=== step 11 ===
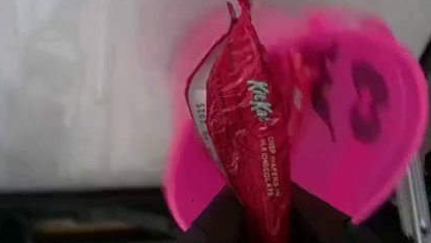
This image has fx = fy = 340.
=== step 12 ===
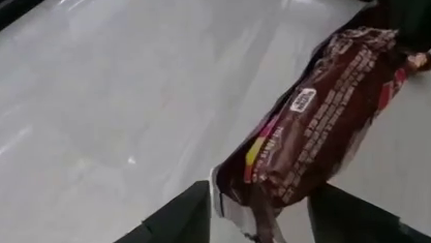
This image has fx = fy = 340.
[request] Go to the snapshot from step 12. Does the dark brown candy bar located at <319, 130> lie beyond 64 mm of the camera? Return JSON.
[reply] {"estimate": true}
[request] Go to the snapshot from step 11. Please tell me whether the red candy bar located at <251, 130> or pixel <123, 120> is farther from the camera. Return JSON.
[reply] {"estimate": "pixel <123, 120>"}
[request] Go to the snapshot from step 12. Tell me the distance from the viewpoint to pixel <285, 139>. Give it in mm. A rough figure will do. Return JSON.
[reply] {"estimate_mm": 90}
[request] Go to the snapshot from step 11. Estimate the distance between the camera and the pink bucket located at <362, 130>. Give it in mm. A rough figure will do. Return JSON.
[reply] {"estimate_mm": 218}
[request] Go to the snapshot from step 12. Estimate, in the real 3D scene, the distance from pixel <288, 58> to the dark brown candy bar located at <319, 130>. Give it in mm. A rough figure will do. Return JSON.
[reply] {"estimate_mm": 313}
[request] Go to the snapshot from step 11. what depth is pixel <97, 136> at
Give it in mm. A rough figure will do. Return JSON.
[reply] {"estimate_mm": 265}
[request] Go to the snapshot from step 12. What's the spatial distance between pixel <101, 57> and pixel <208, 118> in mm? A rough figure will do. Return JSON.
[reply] {"estimate_mm": 129}
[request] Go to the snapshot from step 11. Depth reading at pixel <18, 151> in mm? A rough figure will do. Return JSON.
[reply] {"estimate_mm": 254}
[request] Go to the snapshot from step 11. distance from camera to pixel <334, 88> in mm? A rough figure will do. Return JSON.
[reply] {"estimate_mm": 238}
